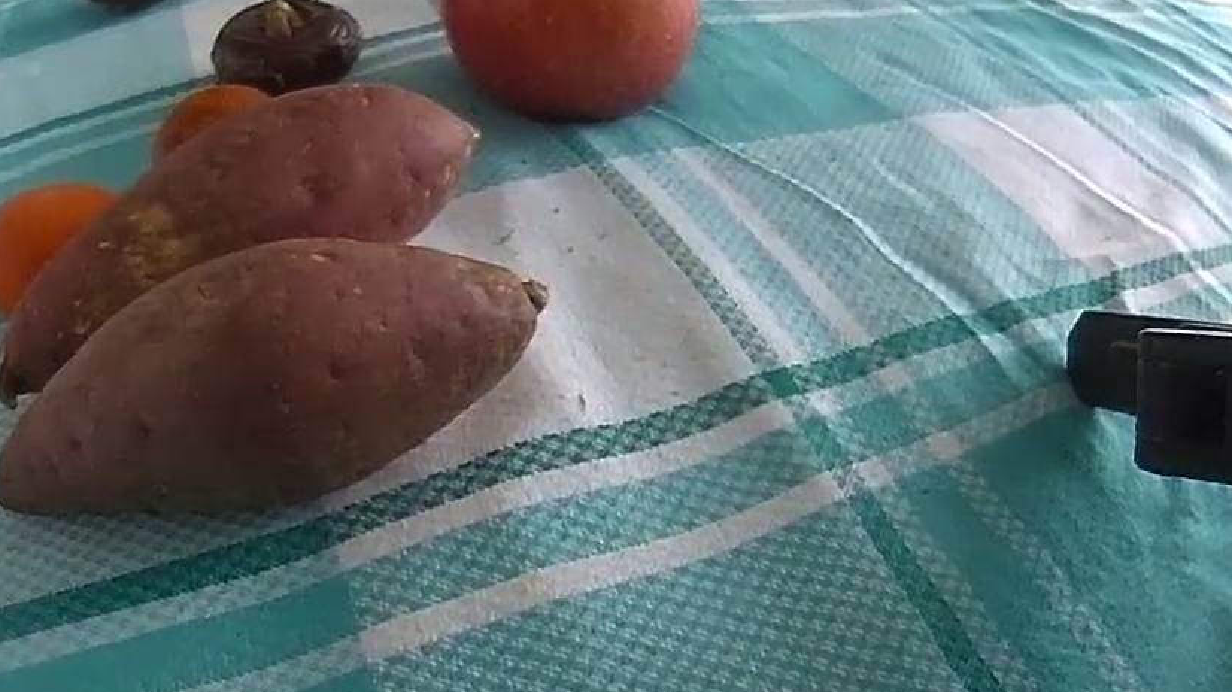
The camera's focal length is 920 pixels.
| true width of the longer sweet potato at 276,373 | 4 cm |
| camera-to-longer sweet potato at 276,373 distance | 12 cm |
